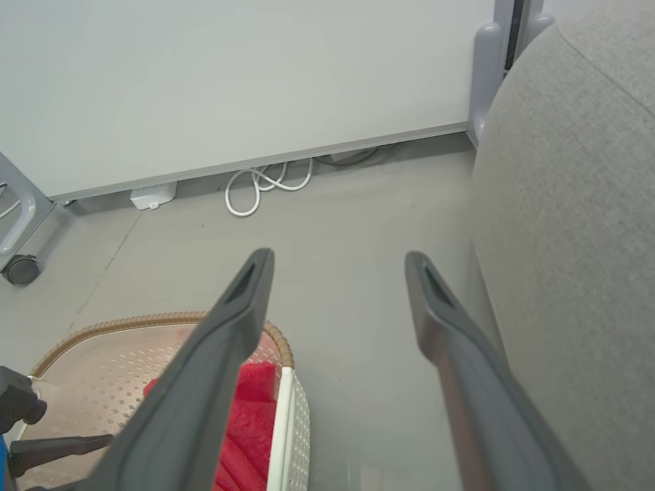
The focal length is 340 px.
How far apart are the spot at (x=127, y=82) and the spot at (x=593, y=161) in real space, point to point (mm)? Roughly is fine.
667 mm
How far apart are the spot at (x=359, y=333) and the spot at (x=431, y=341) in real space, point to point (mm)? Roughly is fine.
407 mm
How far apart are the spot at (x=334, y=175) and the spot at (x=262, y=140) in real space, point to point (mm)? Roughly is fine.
168 mm
